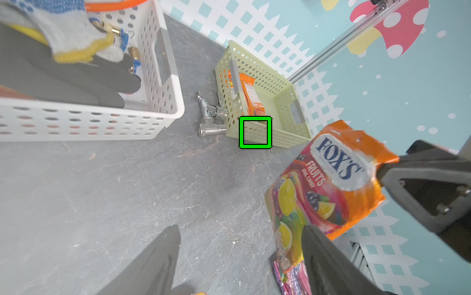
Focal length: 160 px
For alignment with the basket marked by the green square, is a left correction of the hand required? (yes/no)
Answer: no
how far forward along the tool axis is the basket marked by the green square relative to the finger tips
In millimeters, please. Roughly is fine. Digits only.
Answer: 282
